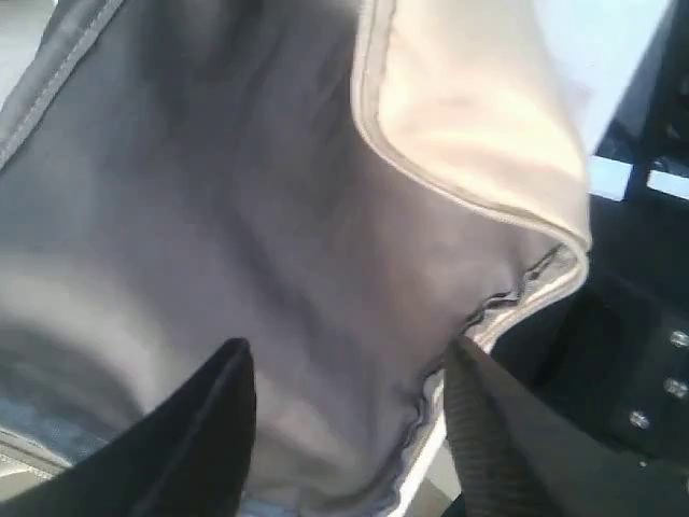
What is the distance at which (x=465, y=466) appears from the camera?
104mm

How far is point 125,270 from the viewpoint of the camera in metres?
0.209

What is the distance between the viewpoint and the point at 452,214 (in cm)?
27.8

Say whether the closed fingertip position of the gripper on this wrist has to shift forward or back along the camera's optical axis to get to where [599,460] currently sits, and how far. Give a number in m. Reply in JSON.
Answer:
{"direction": "back", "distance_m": 0.048}

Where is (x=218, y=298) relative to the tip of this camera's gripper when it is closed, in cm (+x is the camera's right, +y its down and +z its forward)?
(-5.6, -0.4, 11.0)

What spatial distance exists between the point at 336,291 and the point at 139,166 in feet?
0.364

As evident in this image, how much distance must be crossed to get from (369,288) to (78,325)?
0.452ft

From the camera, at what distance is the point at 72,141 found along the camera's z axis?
203 millimetres

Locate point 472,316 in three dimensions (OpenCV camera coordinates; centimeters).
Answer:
(7.0, 4.4, 28.9)

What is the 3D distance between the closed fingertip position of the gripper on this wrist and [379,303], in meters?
0.163

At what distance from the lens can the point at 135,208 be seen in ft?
0.696

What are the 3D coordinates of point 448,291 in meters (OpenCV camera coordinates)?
(0.057, 0.031, 0.288)

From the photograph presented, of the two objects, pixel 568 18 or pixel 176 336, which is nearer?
pixel 176 336

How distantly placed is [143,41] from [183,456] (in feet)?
0.607

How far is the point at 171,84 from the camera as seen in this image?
8.66 inches

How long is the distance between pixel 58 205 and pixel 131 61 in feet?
0.206

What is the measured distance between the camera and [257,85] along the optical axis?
24.1 centimetres

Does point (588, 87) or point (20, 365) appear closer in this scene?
point (20, 365)

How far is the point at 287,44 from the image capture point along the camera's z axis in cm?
24.2

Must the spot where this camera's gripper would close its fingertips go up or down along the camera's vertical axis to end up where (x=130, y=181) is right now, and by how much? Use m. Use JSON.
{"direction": "up", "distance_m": 0.053}

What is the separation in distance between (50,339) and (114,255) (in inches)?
1.48

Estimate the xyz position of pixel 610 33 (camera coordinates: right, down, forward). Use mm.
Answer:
(159, -119, 317)

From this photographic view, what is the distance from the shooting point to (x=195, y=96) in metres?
0.226

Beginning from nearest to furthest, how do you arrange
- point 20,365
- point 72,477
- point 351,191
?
point 72,477 → point 20,365 → point 351,191

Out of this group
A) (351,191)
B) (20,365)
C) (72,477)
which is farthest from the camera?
(351,191)

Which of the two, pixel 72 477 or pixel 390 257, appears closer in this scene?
pixel 72 477

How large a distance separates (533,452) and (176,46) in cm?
20.4
